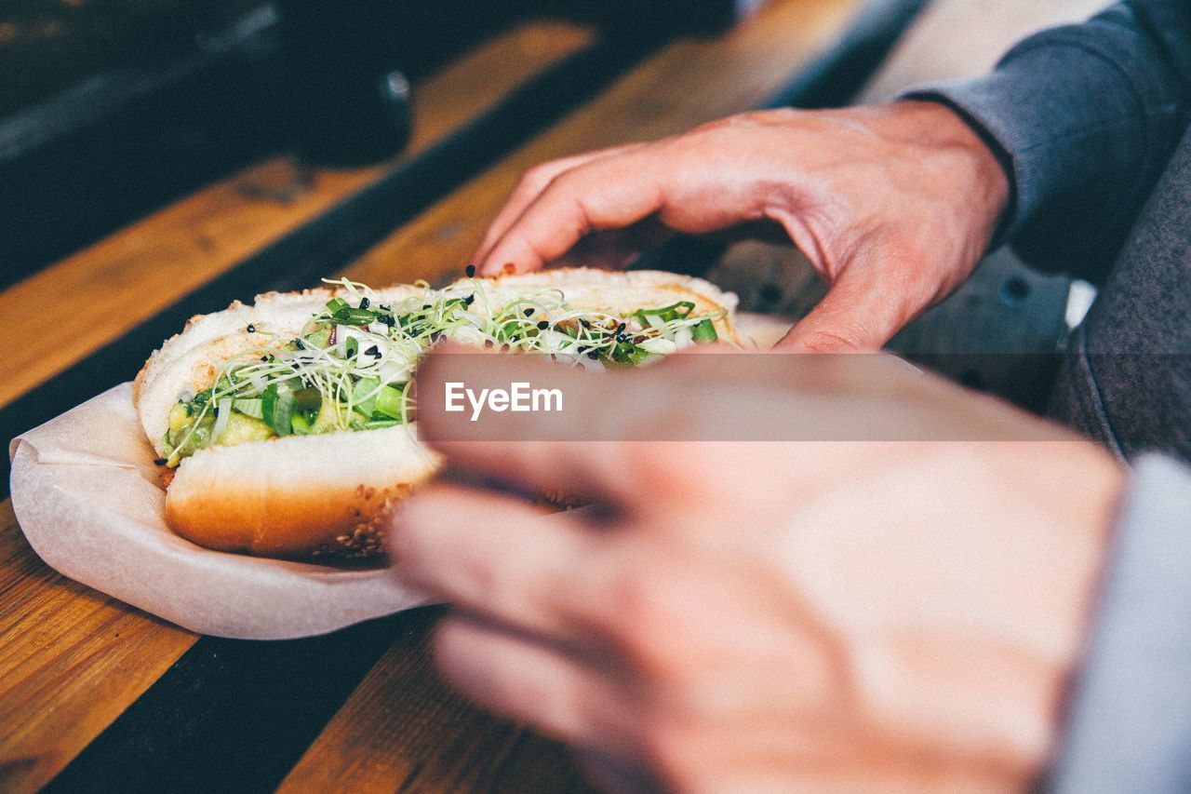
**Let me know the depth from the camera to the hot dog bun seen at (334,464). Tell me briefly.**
0.259 m or so.

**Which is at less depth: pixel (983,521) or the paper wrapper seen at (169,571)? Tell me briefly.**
Closer: pixel (983,521)

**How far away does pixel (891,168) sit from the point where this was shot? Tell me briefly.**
The depth is 0.304 m.

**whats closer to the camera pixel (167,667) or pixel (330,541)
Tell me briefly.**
That would be pixel (167,667).

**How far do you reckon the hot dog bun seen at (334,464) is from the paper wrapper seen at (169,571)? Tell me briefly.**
Somewhere around 0.050 m.

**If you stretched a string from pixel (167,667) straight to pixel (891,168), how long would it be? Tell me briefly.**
Roughly 0.257 m in a straight line.

